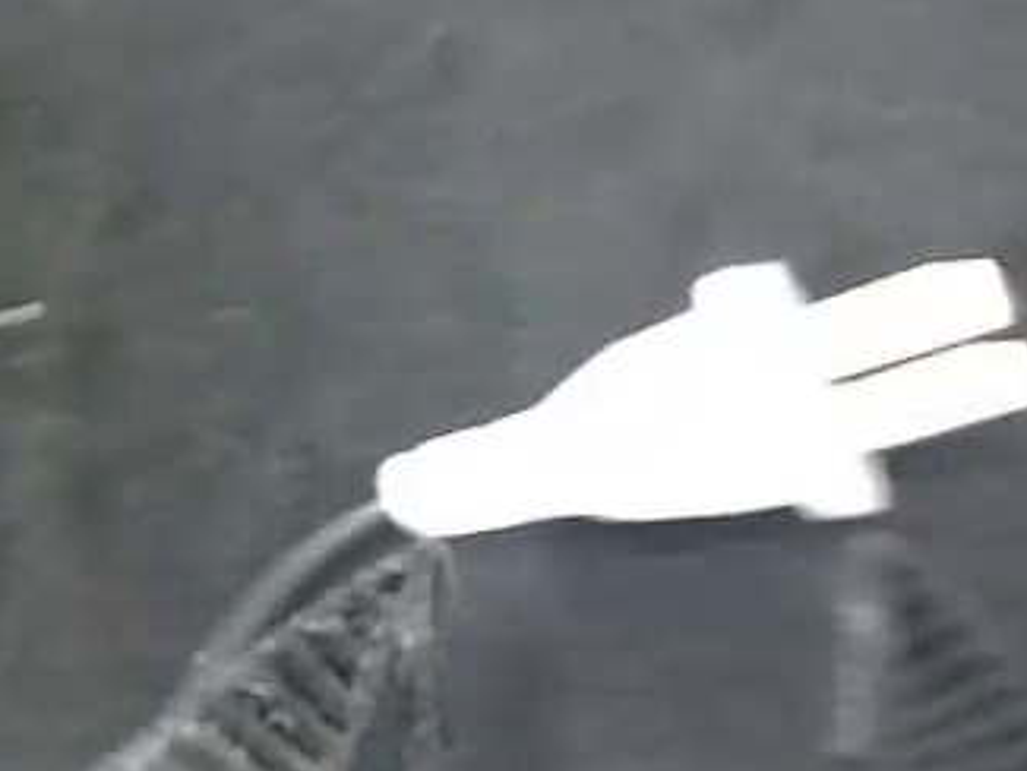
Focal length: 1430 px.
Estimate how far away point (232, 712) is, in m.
0.103
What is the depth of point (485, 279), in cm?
13.0
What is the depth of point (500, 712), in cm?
13.9
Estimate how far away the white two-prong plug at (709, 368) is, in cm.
13.1
